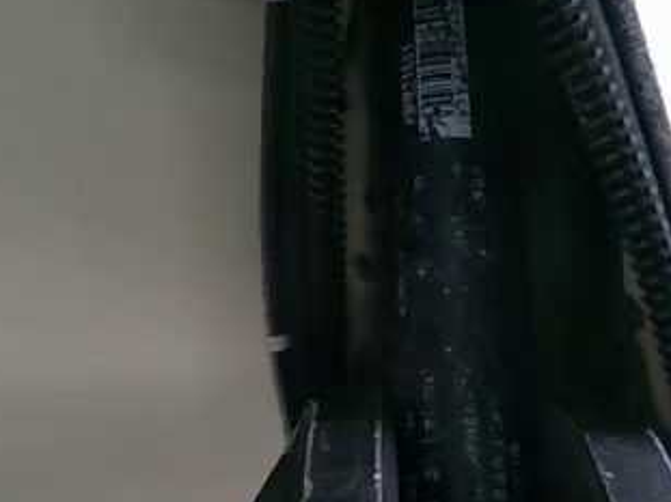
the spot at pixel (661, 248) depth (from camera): 3 inches
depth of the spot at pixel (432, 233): 4 inches
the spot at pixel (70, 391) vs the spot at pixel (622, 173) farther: The spot at pixel (70, 391)
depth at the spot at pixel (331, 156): 4 inches
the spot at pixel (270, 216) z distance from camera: 4 inches
